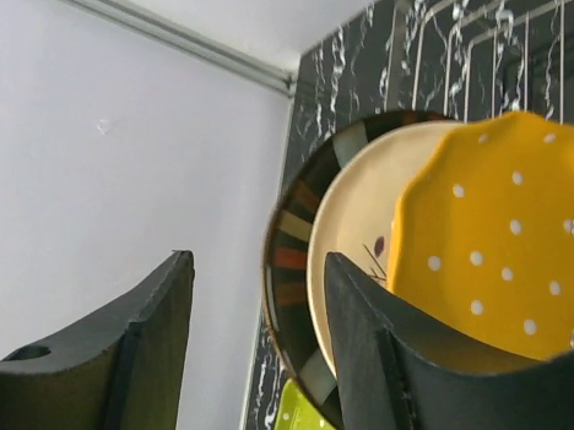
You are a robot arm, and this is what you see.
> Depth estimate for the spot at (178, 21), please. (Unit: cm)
77.2 cm, roughly.
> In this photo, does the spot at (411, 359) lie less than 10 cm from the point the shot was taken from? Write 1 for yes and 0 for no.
1
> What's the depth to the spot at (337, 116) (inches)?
I'd estimate 26.9 in.
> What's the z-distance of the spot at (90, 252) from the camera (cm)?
It's roughly 68.5 cm from the lens.
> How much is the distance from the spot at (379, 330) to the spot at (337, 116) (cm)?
I get 62.0 cm.
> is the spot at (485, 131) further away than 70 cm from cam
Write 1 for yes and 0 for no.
0
